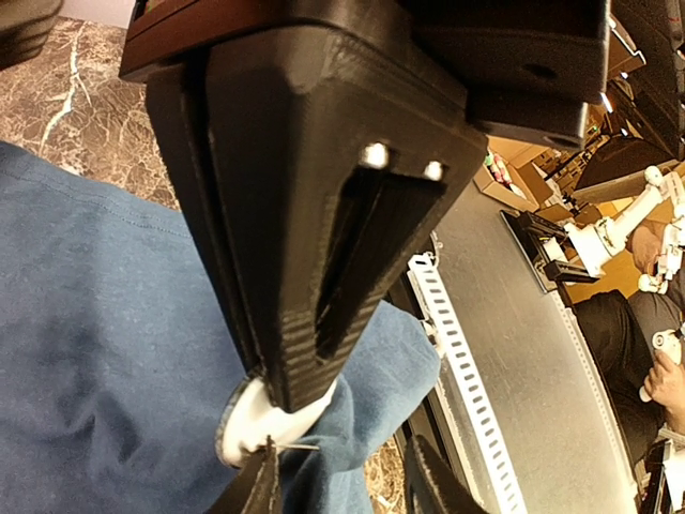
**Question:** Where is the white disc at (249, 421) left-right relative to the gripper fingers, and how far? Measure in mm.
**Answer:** I'd say 22 mm left.

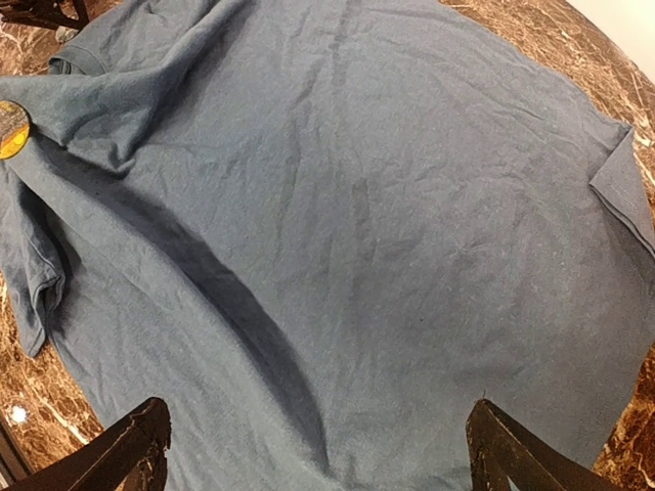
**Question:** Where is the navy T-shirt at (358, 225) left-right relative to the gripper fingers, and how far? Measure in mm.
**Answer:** I'd say 24 mm right.

